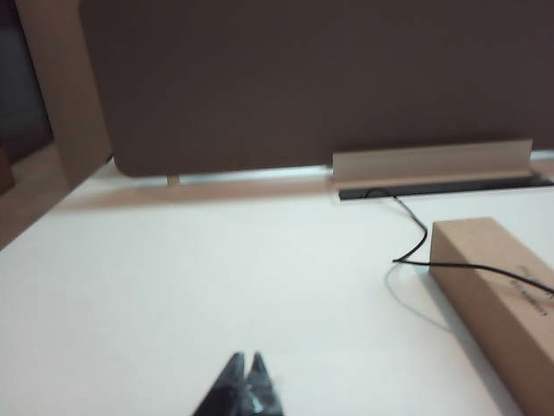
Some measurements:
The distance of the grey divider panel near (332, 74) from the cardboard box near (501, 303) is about 53 centimetres.
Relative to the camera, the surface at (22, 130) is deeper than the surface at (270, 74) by 305 centimetres.
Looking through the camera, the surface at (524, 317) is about 30 centimetres away.
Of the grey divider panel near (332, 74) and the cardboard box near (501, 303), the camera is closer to the cardboard box.
